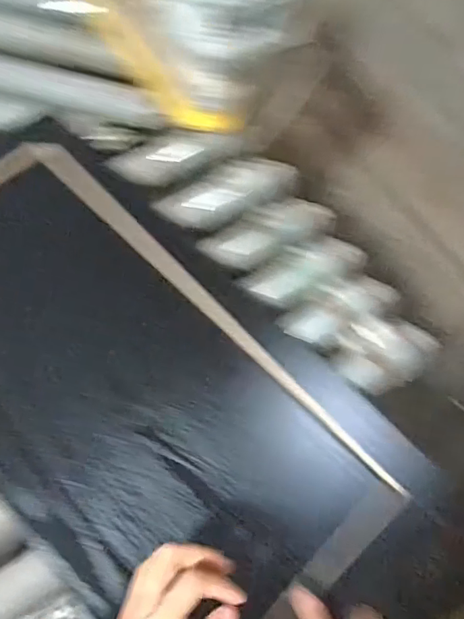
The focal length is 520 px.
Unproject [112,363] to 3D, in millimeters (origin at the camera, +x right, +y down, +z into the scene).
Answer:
(-154, 70, 635)

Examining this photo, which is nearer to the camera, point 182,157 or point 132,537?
point 132,537

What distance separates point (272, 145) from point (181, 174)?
1.57 meters

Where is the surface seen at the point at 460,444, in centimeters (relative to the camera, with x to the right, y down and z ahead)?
(79.8, 49.5, 192.0)

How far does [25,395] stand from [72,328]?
0.340ft

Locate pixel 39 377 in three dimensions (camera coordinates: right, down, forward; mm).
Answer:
(-243, 86, 612)

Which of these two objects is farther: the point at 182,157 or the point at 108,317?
the point at 182,157

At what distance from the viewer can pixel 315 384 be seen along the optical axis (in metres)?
0.66

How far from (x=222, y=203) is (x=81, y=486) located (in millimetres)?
449

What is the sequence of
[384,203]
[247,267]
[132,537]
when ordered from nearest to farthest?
[132,537], [247,267], [384,203]

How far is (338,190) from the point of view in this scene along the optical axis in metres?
2.25

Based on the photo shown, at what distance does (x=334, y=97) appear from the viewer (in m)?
2.07

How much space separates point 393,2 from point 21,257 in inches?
64.28

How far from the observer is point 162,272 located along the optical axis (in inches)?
26.88

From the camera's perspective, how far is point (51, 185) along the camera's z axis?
70.4 cm

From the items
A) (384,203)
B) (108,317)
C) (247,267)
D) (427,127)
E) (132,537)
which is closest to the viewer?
(132,537)

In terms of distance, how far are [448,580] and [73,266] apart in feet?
4.79

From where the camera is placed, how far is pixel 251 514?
0.57 m

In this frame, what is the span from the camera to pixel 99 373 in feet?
2.06

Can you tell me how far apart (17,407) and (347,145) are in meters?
1.84

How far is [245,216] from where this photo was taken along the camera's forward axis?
79.6cm

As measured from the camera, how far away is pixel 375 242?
2.22m
